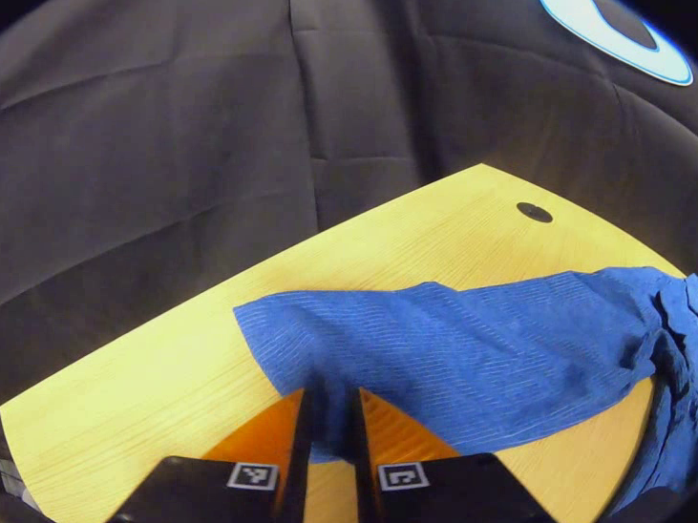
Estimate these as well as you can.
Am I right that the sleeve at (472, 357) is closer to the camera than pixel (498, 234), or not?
Yes
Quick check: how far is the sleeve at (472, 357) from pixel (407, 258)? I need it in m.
~0.104 meters
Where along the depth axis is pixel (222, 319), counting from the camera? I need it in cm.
~16.6 centimeters
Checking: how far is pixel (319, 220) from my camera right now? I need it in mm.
~624 millimeters
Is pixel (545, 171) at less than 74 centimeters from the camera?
Yes
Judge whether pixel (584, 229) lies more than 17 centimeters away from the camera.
Yes
